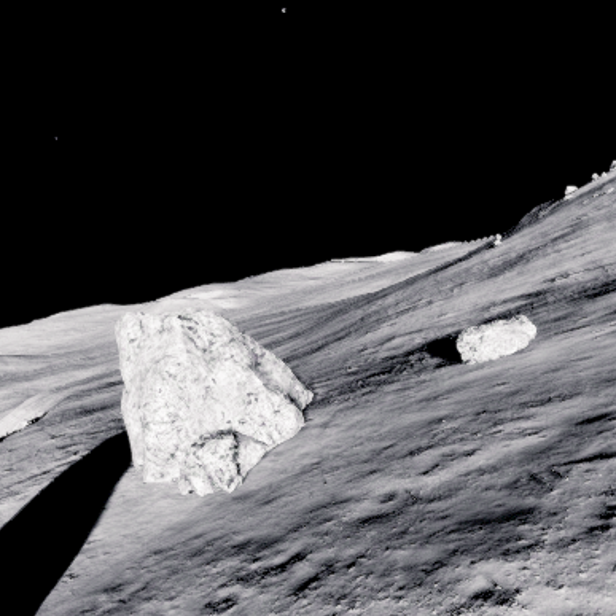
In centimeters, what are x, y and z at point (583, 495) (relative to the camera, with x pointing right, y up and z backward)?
(428, -302, -834)

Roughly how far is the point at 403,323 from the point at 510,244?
85.8 feet

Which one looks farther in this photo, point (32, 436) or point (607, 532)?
point (32, 436)

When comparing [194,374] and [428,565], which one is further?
[194,374]

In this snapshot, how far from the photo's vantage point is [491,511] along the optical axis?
8.73 metres

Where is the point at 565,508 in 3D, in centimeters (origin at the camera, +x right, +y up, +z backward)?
(392, -314, -811)

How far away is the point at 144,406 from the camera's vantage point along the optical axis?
51.0ft

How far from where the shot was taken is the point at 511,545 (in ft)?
24.7

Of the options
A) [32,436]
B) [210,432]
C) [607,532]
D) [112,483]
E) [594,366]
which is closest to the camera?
[607,532]

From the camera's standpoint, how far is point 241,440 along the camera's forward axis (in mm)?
15676

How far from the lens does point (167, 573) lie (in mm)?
11052

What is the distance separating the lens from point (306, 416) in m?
19.2

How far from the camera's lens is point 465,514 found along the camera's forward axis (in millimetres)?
8916

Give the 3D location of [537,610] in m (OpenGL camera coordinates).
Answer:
(2.74, -3.70, -6.25)

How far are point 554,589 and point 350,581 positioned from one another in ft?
10.1

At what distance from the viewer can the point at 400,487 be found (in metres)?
11.0

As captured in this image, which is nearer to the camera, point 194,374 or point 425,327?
point 194,374

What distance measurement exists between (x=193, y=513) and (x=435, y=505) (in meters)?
7.94

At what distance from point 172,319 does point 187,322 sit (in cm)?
52

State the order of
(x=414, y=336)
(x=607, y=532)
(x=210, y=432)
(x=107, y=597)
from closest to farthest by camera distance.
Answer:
(x=607, y=532), (x=107, y=597), (x=210, y=432), (x=414, y=336)

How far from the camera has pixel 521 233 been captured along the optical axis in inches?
2382

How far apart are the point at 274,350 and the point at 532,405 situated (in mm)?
39674

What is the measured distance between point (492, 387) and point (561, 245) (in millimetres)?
29951
